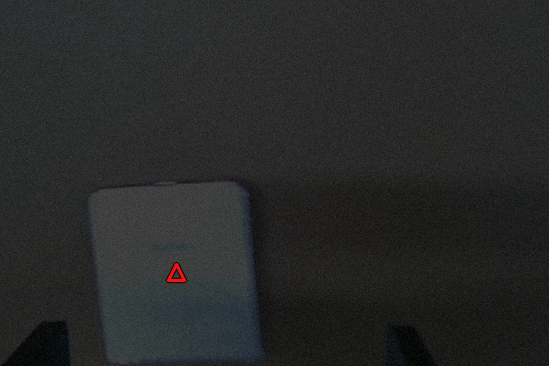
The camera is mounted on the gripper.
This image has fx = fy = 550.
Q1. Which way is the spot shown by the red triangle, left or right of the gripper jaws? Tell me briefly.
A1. Left for the spot shown by the red triangle.

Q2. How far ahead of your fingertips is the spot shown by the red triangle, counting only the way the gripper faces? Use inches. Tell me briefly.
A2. Roughly 3.8 in ahead of the tips.

